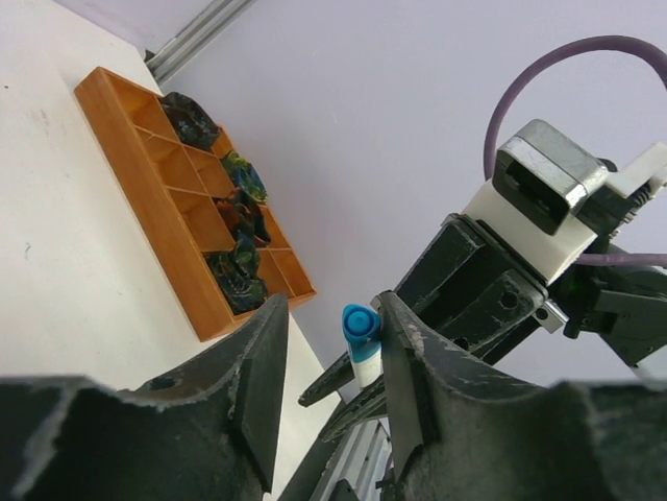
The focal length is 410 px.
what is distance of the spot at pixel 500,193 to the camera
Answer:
20.0 centimetres.
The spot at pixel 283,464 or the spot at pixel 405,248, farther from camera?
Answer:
The spot at pixel 405,248, by depth.
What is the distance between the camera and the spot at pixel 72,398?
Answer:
Roughly 3.4 centimetres.
